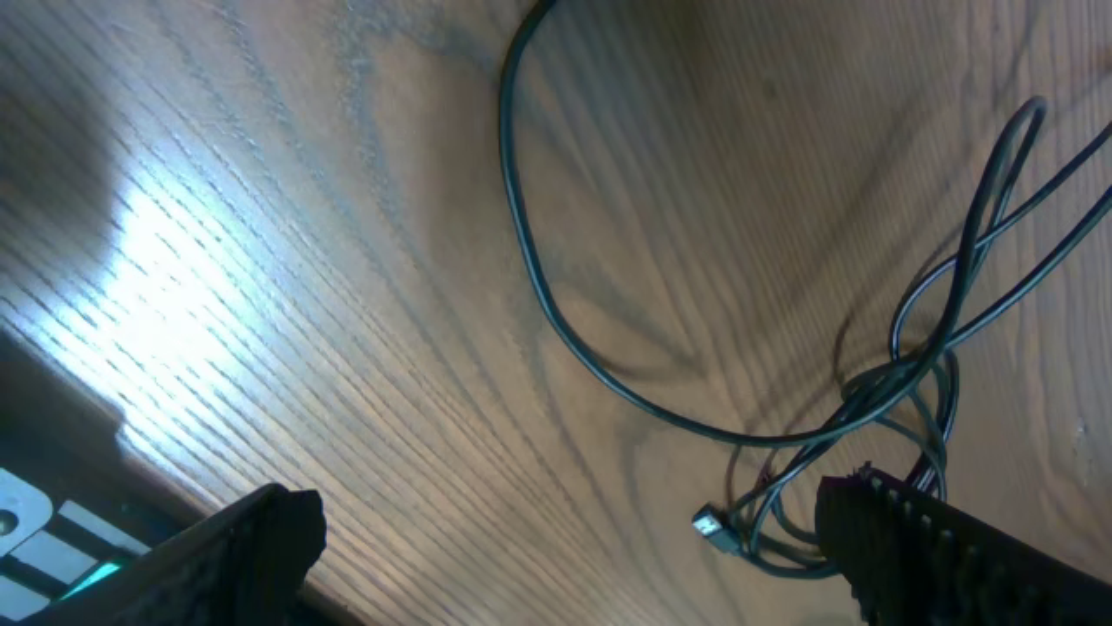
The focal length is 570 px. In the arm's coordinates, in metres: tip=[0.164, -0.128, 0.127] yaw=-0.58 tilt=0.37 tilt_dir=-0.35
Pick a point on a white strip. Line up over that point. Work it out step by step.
White strip: pixel (72, 512)
Spot straight below the gripper: (429, 276)
Gap right in the image ~ -0.123 m
Gap up in the image ~ -0.063 m
Image right, in the arm's axes = (cos(yaw), sin(yaw)) = (cos(-0.58), sin(-0.58)) = (0.836, -0.548)
Image up, in the arm's axes = (-sin(yaw), cos(yaw)) = (0.548, 0.836)
Move = gap right * image right + gap up * image up = -0.123 * (0.836, -0.548) + (-0.063) * (0.548, 0.836) = (-0.137, 0.015) m
Target = tip + move = (0.164, -0.128) + (-0.137, 0.015) = (0.027, -0.113) m
Distance to move = sqrt((-0.137)**2 + 0.015**2) = 0.138 m
Lined up before moving (within 0.02 m)? 0.138 >= 0.02, so no
